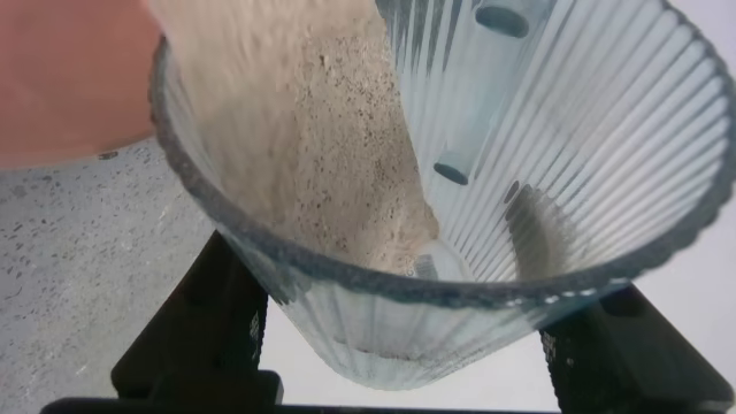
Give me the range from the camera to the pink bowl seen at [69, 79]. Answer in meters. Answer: 0.076 meters
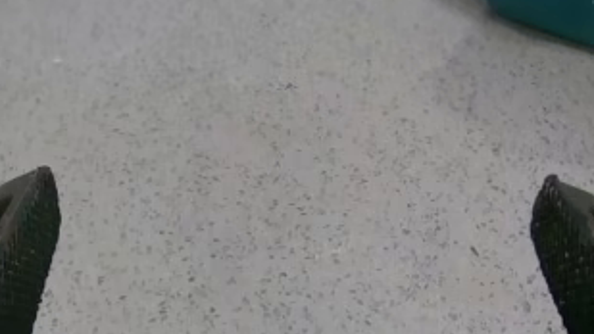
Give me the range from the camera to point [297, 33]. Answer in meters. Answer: 0.508 meters
